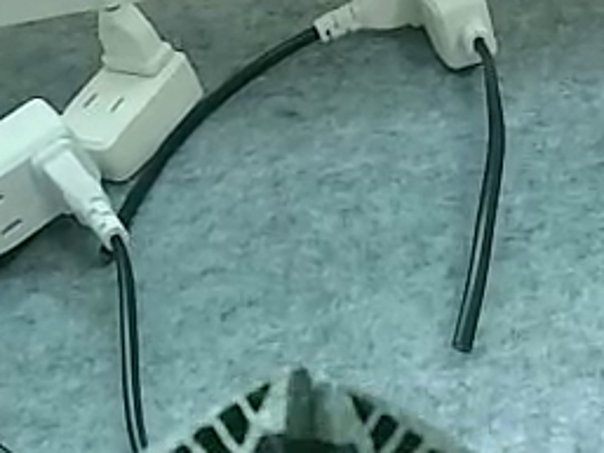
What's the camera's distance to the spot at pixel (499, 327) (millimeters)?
270 millimeters
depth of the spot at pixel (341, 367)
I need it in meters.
0.272 meters
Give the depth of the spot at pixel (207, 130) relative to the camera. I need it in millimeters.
369 millimeters
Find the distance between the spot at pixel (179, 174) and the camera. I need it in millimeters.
352 millimeters
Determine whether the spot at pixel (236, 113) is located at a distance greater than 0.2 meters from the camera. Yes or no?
yes
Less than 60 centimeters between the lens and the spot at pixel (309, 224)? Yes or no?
yes
